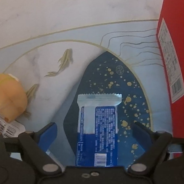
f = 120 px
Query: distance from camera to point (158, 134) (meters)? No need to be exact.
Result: roughly 0.09 meters
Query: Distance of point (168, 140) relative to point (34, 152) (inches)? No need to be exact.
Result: roughly 4 inches
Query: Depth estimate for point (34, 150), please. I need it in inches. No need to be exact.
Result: roughly 3 inches
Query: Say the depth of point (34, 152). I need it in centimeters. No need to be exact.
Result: roughly 7 centimeters
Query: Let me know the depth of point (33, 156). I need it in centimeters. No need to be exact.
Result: roughly 6 centimeters
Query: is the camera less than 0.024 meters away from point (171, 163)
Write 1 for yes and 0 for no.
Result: 0
